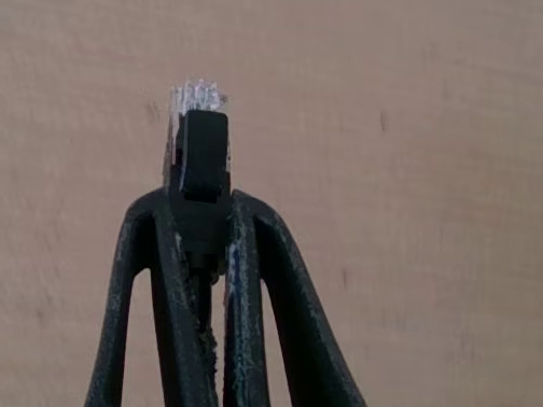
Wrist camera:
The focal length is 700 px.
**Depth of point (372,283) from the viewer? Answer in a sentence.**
Relative to the camera, point (372,283) sits at a depth of 0.217 m.

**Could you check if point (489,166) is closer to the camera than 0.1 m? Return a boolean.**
False

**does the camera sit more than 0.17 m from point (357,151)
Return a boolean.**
True

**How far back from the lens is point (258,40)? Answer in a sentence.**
From the viewpoint of this photo, point (258,40) is 0.221 m away.

